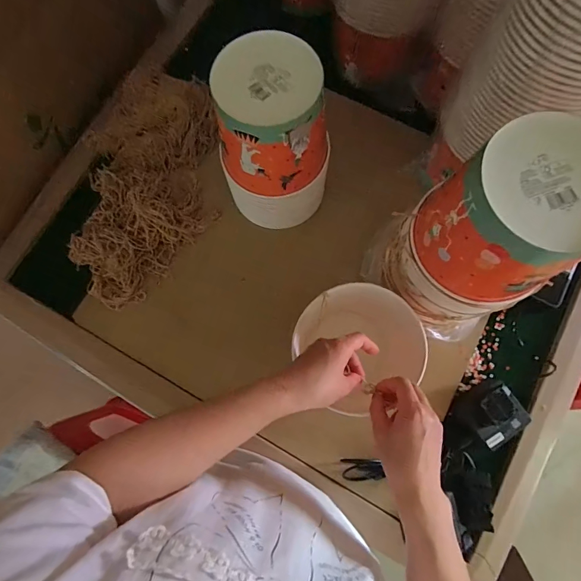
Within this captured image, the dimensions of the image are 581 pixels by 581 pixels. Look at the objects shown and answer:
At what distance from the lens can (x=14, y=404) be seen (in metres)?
1.11

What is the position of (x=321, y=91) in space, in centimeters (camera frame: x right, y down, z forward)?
(3.4, -22.3, 41.5)

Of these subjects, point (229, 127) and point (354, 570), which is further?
point (229, 127)

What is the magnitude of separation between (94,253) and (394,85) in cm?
60.5

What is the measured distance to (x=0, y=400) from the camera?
3.536 ft

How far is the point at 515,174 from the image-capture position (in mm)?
319

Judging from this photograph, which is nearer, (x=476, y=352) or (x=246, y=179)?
(x=246, y=179)

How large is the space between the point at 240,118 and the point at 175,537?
0.40 metres

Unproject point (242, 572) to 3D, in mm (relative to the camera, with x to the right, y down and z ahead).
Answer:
(-33, 194, 255)

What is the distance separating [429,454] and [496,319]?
325mm

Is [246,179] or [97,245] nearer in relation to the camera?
[246,179]

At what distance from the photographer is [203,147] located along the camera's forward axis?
65.6cm

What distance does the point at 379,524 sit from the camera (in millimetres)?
531

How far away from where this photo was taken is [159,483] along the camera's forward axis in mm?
331

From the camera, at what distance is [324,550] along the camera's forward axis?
0.34 metres

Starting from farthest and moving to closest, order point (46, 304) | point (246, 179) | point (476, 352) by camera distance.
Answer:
1. point (46, 304)
2. point (476, 352)
3. point (246, 179)

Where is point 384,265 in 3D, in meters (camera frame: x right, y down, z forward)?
(0.141, -0.038, 0.552)

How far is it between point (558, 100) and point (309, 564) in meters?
0.49

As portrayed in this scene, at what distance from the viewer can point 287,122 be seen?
41.0 centimetres

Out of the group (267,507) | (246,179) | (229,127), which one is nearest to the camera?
(267,507)

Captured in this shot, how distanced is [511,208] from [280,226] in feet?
1.29

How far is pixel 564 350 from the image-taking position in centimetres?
57.9

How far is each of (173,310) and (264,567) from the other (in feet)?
1.45
